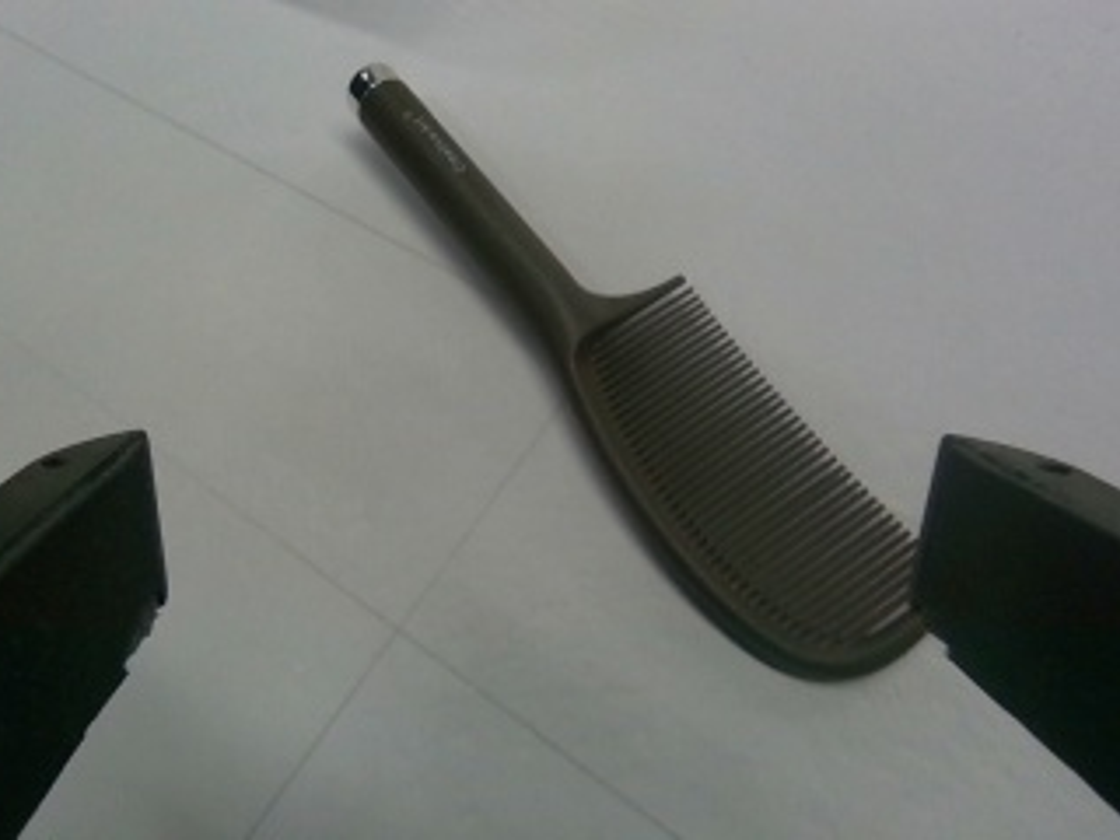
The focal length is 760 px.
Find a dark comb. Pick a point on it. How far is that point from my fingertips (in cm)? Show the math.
Where the fingertips would meet: at (524, 463), depth ≈ 11.2 cm
Dark comb: at (792, 551), depth ≈ 18.4 cm
Ahead = object depth - fingertip depth = 18.4 - 11.2 = 7.2 cm
Right of the fingertips ≈ 7.1 cm
Down from the fingertips ≈ 2.5 cm
Total distance = sqrt(ahead^2 + right^2 + down^2) = sqrt(7.2^2 + 7.1^2 + 2.5^2) = 10.4 cm
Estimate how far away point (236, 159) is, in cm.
25.6
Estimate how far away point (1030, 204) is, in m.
0.219
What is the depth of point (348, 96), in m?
0.241
